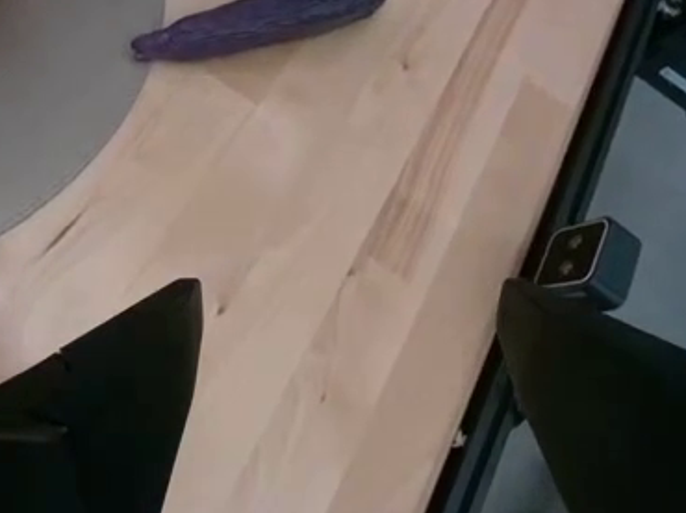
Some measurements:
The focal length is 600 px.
How far off is the eggplant at (303,8) from the fingertips in each gripper direction? (Unit: centimetres) Return JSON. Count right and down and forward as positive.
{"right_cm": -0.3, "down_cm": -4.7, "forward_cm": 26.7}
